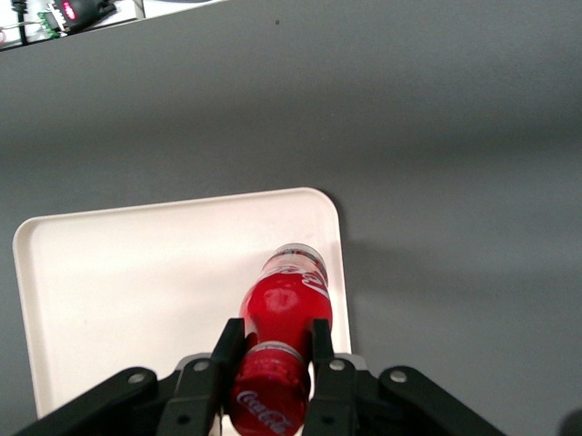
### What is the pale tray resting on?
The pale tray is resting on a grey surface.

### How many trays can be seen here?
Just one

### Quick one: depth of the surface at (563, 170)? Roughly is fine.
33 centimetres

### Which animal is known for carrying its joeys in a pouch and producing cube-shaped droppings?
That animal is the wombat.

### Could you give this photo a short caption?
Gripper holding a red Coca-Cola bottle

